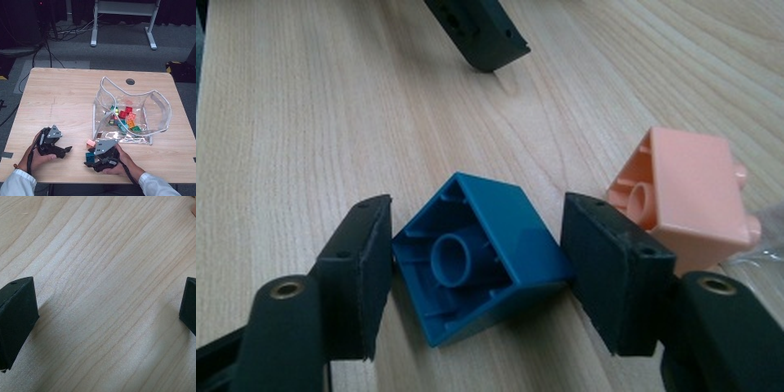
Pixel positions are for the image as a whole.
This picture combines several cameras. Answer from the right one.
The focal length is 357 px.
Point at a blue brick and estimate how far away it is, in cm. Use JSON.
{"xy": [481, 259], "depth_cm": 7.9}
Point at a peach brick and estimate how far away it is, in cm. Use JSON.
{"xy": [686, 191], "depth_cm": 8.3}
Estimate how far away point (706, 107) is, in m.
0.141
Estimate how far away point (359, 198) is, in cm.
12.1
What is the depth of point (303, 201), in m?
0.120
